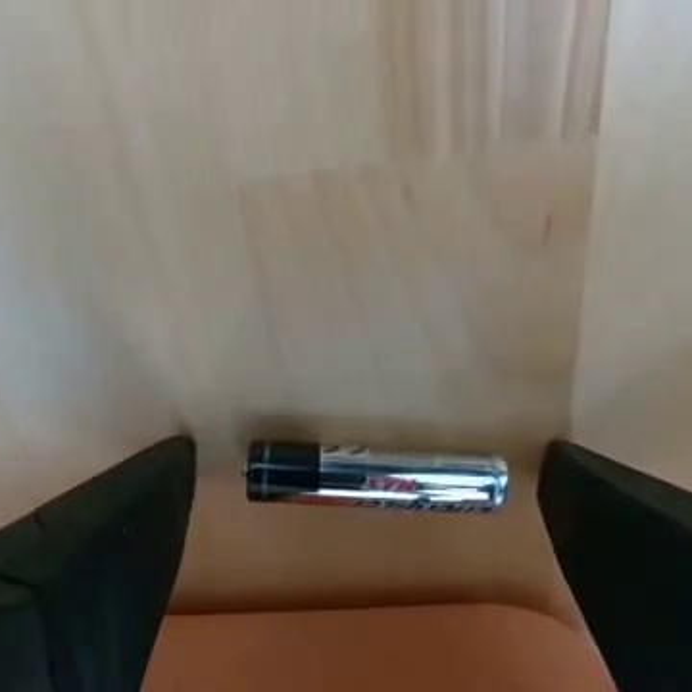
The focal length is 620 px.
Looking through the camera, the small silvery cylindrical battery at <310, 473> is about 9.7 cm away.
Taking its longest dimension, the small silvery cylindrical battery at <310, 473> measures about 4.1 cm.
